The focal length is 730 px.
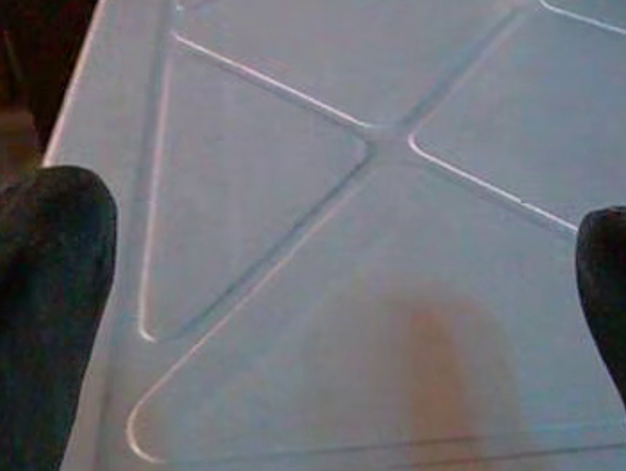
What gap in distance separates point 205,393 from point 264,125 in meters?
0.091

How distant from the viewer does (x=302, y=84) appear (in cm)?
22.3

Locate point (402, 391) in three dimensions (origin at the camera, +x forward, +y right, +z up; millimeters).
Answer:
(138, 17, -29)

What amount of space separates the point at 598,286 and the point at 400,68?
144 mm

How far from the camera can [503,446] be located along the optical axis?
13.0 cm

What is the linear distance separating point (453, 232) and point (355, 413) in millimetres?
55

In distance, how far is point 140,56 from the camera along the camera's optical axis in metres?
0.241

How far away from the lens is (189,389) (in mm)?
140

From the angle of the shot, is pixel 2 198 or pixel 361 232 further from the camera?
pixel 361 232

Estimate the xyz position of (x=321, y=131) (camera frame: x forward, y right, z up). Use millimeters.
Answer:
(203, 2, 30)

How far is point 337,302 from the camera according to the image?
15.5cm

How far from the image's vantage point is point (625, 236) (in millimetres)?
92

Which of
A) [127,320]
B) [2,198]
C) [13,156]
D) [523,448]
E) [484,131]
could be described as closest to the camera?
[2,198]

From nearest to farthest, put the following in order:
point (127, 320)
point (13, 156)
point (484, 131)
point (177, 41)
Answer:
1. point (127, 320)
2. point (484, 131)
3. point (177, 41)
4. point (13, 156)

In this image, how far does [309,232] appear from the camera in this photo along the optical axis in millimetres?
172

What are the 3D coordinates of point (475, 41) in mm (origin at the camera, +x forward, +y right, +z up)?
(242, 55, 66)

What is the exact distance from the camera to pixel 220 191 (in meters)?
0.184

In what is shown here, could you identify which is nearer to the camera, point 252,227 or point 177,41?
point 252,227

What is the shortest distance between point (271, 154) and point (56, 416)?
12.3cm

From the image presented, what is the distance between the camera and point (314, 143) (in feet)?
0.652

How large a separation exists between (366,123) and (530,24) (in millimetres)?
87

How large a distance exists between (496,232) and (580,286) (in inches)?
2.67

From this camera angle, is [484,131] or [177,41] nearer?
[484,131]
